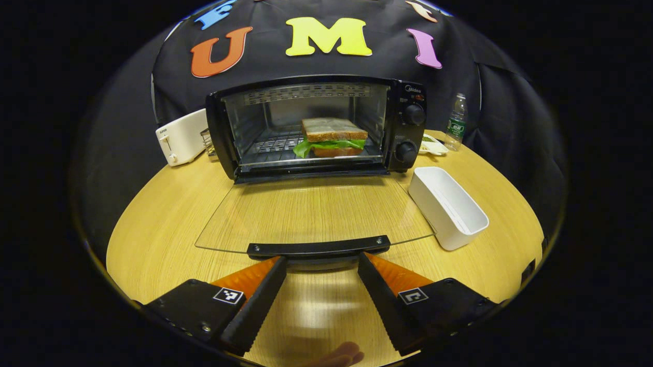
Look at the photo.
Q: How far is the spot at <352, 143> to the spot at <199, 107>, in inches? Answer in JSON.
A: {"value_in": 26.6}
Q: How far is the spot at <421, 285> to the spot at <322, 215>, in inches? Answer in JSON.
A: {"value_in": 6.3}
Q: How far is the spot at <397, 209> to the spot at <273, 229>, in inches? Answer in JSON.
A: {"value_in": 6.9}
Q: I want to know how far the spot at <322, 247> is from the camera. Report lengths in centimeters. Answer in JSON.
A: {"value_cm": 13.9}
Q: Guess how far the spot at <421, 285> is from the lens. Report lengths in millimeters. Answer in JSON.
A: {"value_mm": 73}
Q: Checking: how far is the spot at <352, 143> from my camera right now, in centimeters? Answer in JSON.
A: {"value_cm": 25.1}
